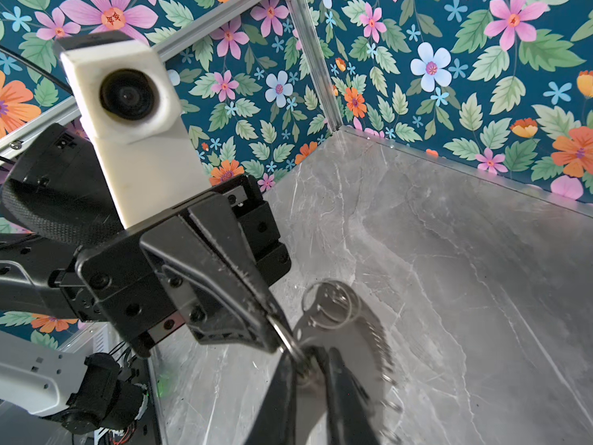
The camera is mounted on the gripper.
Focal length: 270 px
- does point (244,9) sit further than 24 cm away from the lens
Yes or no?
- yes
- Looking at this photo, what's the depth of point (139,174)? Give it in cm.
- 14 cm, roughly.
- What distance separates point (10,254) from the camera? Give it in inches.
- Its depth is about 9 in.
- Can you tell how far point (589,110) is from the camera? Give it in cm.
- It's 34 cm away.
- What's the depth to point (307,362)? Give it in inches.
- Point (307,362) sits about 4 in away.
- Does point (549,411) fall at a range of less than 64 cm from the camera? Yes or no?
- yes
